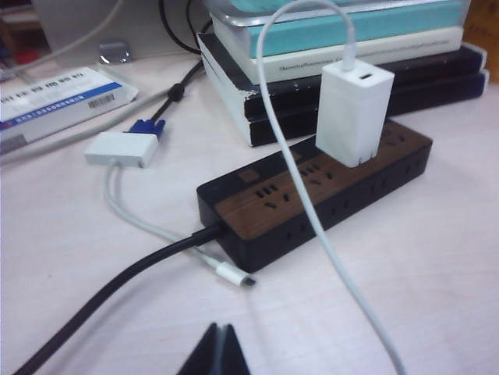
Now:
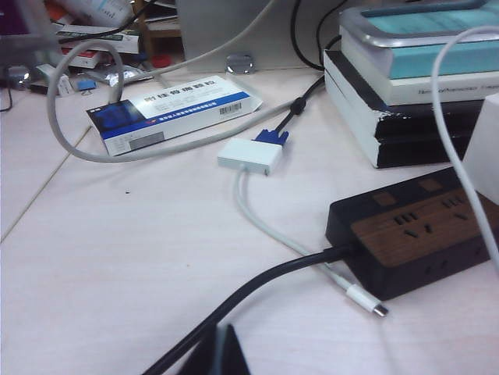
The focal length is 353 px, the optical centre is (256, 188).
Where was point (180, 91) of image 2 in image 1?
[43, 87]
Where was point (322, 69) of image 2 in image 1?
[199, 52]
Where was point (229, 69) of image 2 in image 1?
[104, 60]
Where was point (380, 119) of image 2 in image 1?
[246, 98]
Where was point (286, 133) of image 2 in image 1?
[162, 121]
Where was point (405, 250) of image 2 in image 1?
[265, 221]
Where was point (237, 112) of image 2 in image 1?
[110, 104]
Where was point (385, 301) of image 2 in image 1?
[254, 272]
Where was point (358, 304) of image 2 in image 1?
[227, 280]
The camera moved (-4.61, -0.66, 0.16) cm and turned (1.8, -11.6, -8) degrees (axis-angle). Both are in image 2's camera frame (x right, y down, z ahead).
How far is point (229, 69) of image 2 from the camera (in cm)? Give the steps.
Match in image 1: (104, 60)
Lens distortion: small
With the camera's turn undone = (104, 60) rotated by (-1.8, 11.6, 8) degrees = (201, 66)
Parallax in x = 201 - 229 = -28 px
Pixels from centre = 201 - 256 = -55 px
Depth = (focal length * move right - pixels from centre * move ahead) / parallax = (353 * (-4.61) - (-55) * 0.16) / (-28) = (-1627.33 - (-8.8)) / (-28) = -1618.53 / (-28) = 57.8 cm
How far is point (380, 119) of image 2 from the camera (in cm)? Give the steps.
Match in image 1: (246, 98)
Lens distortion: small
With the camera's turn undone = (246, 98) rotated by (-1.8, 11.6, 8) degrees = (330, 113)
Parallax in x = 330 - 380 = -50 px
Pixels from centre = 330 - 256 = 74 px
Depth = (focal length * move right - pixels from centre * move ahead) / parallax = (353 * (-4.61) - 74 * 0.16) / (-50) = (-1627.33 - 11.84) / (-50) = -1639.17 / (-50) = 32.8 cm
